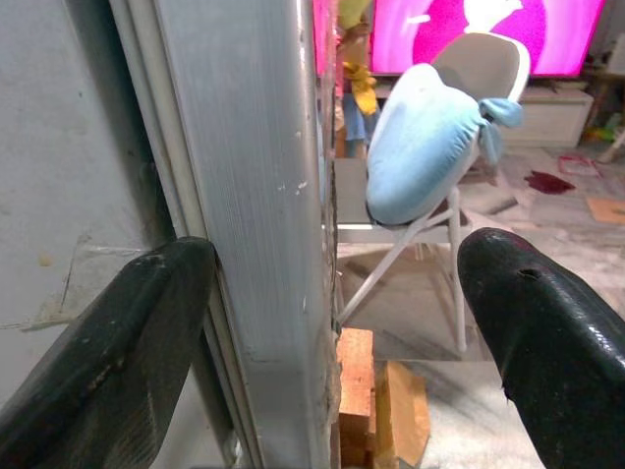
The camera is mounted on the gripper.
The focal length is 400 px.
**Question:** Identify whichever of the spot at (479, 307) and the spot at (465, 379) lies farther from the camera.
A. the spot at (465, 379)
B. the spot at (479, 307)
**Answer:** A

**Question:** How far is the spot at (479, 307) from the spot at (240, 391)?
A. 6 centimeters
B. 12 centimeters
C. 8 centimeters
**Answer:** C

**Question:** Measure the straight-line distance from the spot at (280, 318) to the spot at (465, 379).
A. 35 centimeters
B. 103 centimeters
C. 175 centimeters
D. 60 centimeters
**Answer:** B

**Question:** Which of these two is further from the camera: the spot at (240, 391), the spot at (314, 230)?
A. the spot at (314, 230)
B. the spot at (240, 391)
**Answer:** B

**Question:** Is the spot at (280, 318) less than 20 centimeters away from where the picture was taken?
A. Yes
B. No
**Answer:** A

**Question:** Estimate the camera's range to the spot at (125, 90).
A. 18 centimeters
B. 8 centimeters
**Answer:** B

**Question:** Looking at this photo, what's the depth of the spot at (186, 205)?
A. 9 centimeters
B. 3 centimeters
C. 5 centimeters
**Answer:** A

